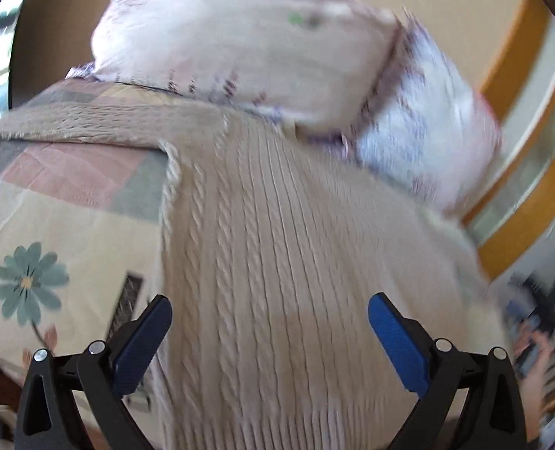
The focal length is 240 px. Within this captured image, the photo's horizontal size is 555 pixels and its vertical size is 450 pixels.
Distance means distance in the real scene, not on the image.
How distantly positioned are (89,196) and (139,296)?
0.335ft

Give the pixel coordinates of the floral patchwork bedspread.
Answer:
(61, 226)

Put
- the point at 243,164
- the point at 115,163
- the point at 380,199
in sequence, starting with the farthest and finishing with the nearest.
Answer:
the point at 380,199 > the point at 243,164 > the point at 115,163

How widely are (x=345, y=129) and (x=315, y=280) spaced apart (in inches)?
14.30

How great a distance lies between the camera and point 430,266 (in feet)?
1.065

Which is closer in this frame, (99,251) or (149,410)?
(149,410)

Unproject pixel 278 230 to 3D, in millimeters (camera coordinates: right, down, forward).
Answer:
(1, 5, 212)

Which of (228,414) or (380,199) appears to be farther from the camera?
(380,199)

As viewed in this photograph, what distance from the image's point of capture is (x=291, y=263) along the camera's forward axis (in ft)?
0.631

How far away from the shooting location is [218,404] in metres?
0.098

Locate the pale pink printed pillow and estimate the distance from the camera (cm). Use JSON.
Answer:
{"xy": [241, 46], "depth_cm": 27.8}

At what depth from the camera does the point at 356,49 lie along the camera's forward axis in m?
0.296

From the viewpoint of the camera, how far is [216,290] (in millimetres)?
147

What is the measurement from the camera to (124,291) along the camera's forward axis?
12.5 cm

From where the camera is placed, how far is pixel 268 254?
18.9cm

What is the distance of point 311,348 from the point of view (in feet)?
0.480

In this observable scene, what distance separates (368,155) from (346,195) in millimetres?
194

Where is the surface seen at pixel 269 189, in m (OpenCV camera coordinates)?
(-0.008, -0.038, 0.251)

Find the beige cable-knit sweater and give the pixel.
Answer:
[272, 249]

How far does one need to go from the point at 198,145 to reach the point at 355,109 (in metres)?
0.312
